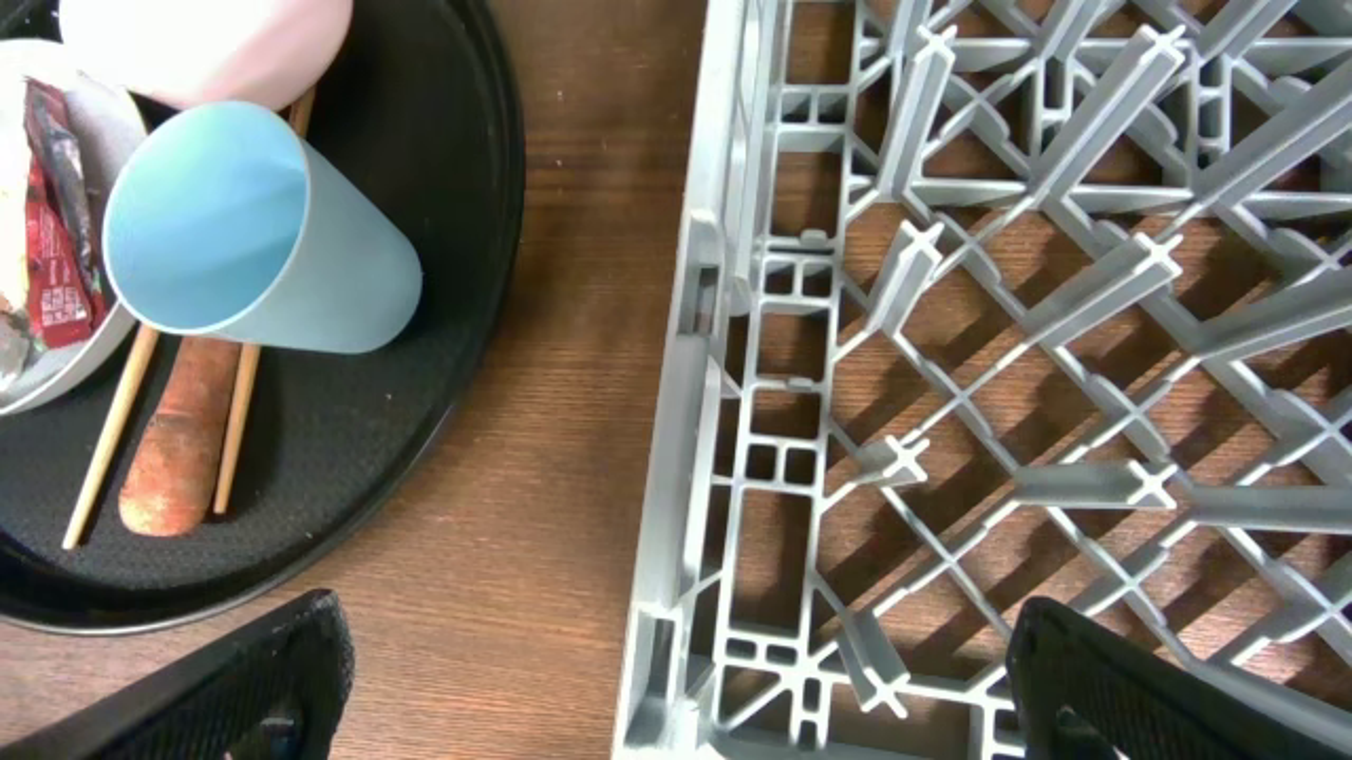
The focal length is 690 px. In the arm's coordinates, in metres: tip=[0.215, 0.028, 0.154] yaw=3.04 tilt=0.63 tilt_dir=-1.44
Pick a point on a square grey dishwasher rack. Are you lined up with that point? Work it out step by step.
Square grey dishwasher rack: pixel (1006, 397)
Going straight down, the gripper lands at: (743, 554)
Gap right in the image ≈ 0.095 m
Gap up in the image ≈ 0.055 m
Image right, in the arm's axes = (cos(yaw), sin(yaw)) = (cos(3.04), sin(3.04)) = (-0.995, 0.101)
Image up, in the arm's axes = (-sin(yaw), cos(yaw)) = (-0.101, -0.995)
Move = gap right × image right + gap up × image up = 0.095 × (-0.995, 0.101) + 0.055 × (-0.101, -0.995) = (-0.100, -0.045) m
Goal = tip + move = (0.215, 0.028) + (-0.100, -0.045) = (0.115, -0.017) m
Distance to move = √((-0.100)² + (-0.045)²) = 0.110 m
Lined up (within 0.02 m)? 0.110 ≥ 0.02, so no
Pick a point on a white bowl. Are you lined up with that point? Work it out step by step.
White bowl: pixel (106, 117)
Going straight down, the gripper lands at: (743, 554)
Gap right in the image ≈ -0.304 m
Gap up in the image ≈ 0.198 m
Image right, in the arm's axes = (cos(yaw), sin(yaw)) = (cos(3.04), sin(3.04)) = (-0.995, 0.101)
Image up, in the arm's axes = (-sin(yaw), cos(yaw)) = (-0.101, -0.995)
Move = gap right × image right + gap up × image up = -0.304 × (-0.995, 0.101) + 0.198 × (-0.101, -0.995) = (0.282, -0.228) m
Goal = tip + move = (0.215, 0.028) + (0.282, -0.228) = (0.497, -0.200) m
Distance to move = √(0.282² + (-0.228)²) = 0.363 m
Lined up (within 0.02 m)? 0.363 ≥ 0.02, so no
